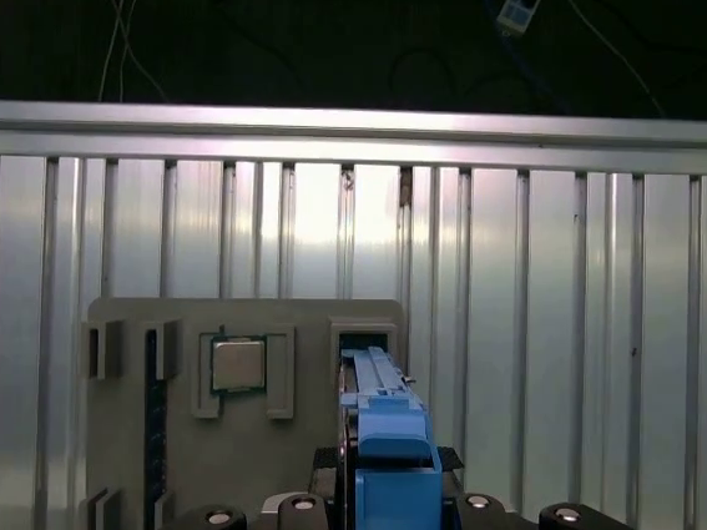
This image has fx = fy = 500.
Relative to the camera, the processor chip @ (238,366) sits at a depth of 31.2 cm.
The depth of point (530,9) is 117.9 cm.
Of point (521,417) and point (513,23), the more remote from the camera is point (513,23).
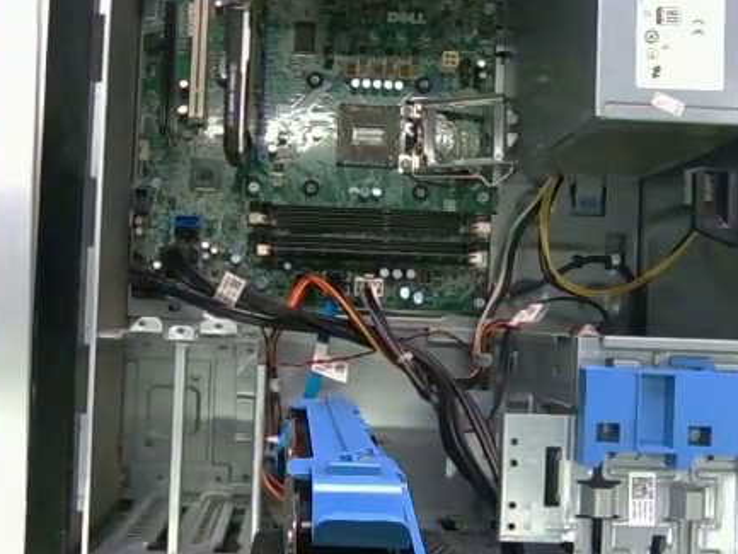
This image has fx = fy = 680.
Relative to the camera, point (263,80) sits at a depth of 45.3 cm.
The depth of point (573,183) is 49.0 cm.
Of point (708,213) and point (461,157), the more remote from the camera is point (461,157).
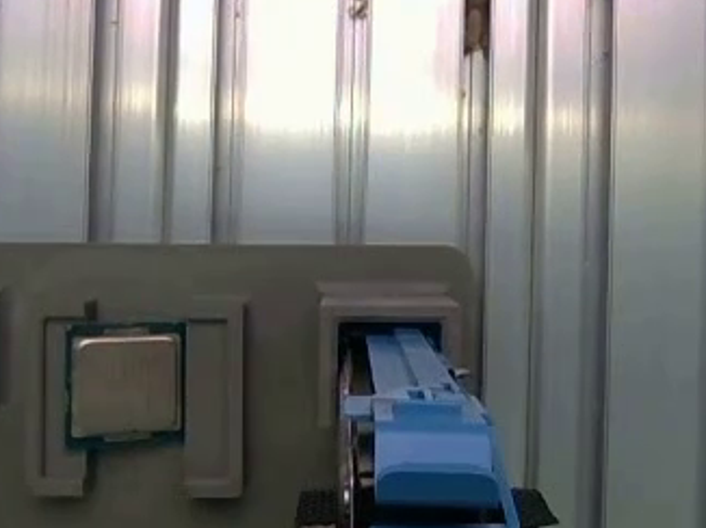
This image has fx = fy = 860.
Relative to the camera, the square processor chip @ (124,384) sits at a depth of 26.2 cm.
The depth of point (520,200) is 27.9 cm.
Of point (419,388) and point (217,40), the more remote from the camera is point (217,40).
